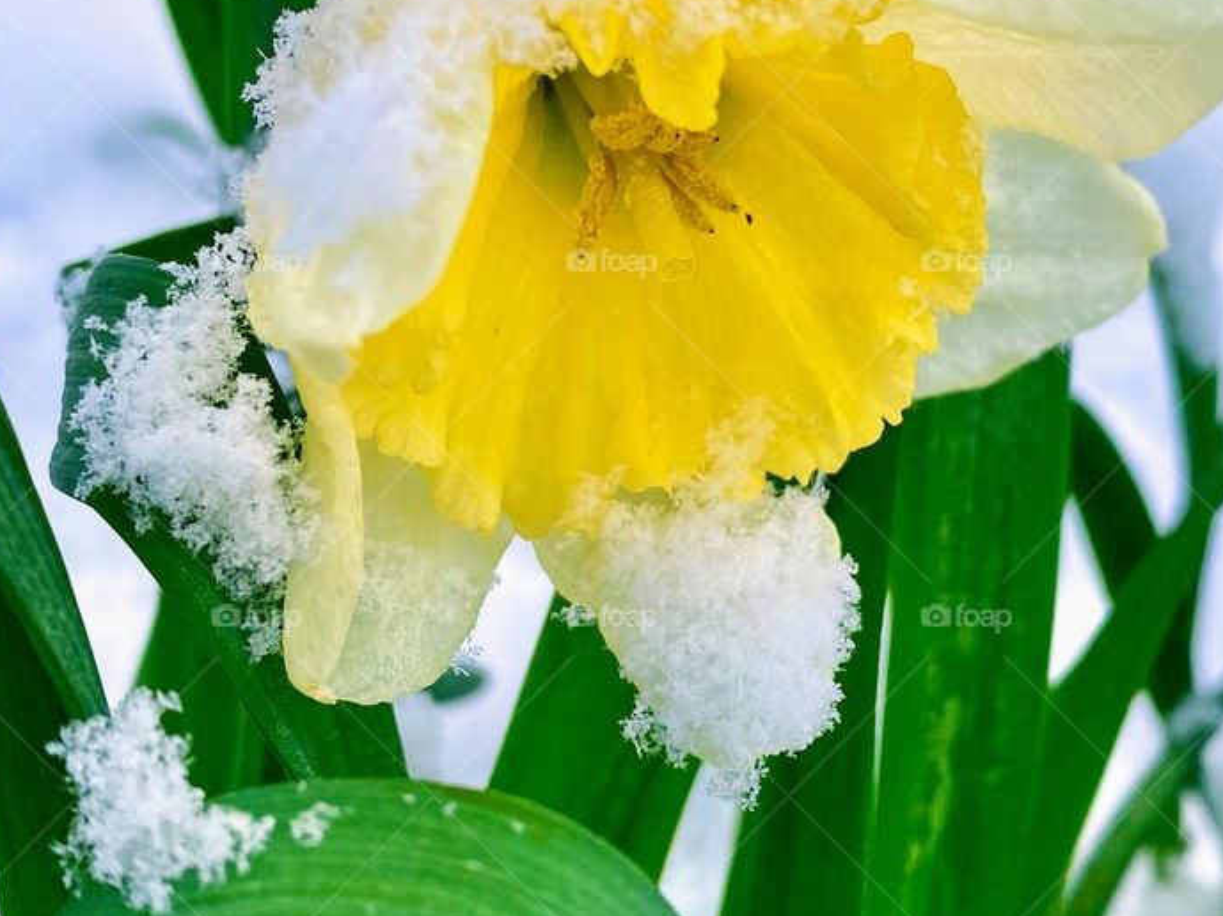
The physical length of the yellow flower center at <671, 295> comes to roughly 5 centimetres.
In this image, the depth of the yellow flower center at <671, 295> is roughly 18 centimetres.
